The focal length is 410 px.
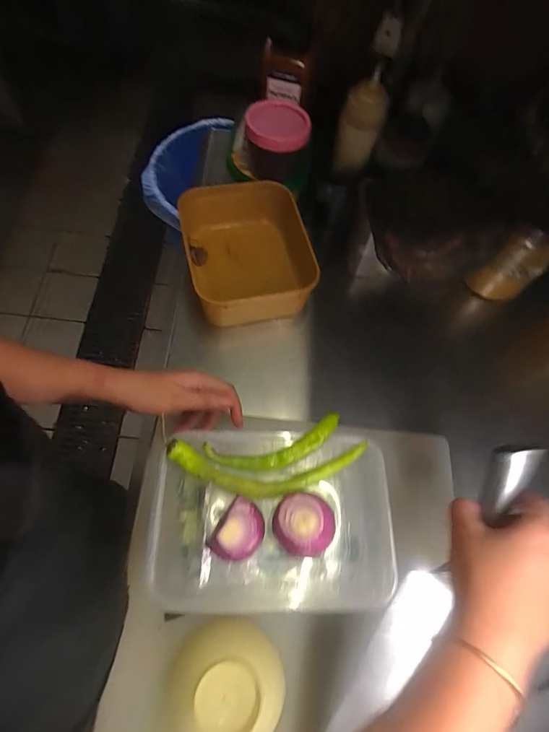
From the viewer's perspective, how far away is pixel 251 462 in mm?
307

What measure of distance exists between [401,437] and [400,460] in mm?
27

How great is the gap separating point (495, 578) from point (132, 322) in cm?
161.2

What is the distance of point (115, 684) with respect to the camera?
0.37 m

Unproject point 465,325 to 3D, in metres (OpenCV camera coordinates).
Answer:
(0.310, -0.065, 0.667)

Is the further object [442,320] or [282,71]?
[442,320]

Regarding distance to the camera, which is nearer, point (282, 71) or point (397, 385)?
point (282, 71)

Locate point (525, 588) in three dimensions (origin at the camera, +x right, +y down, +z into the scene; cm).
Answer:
(16.1, 14.3, 26.4)

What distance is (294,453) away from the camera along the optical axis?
30.9cm

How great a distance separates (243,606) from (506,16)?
2.674 feet

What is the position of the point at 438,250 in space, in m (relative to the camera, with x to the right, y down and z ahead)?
(0.204, -0.144, 0.511)

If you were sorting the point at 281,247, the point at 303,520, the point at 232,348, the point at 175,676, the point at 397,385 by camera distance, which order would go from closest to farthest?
1. the point at 303,520
2. the point at 175,676
3. the point at 232,348
4. the point at 281,247
5. the point at 397,385

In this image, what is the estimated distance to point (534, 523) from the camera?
28.8 cm

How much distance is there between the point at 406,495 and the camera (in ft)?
1.63

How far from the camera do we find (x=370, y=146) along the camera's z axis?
23.46 inches

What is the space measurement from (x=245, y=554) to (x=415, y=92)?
682 mm

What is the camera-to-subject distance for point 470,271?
0.59 m

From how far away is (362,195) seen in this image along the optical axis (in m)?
0.58

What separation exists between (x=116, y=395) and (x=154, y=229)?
160.0 cm

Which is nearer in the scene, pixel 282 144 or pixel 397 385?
pixel 282 144

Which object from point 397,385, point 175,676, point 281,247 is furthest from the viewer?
point 397,385

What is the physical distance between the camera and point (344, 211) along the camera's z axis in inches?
23.79

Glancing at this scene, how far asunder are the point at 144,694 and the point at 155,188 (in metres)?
1.19
